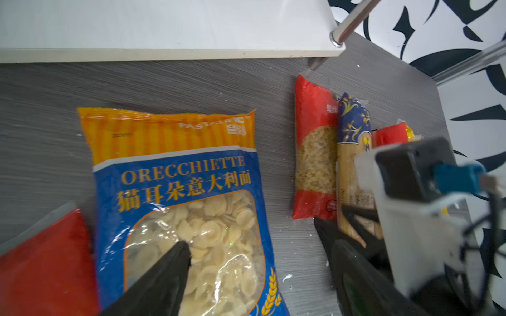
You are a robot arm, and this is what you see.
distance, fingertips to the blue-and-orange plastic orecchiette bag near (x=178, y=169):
11.4cm
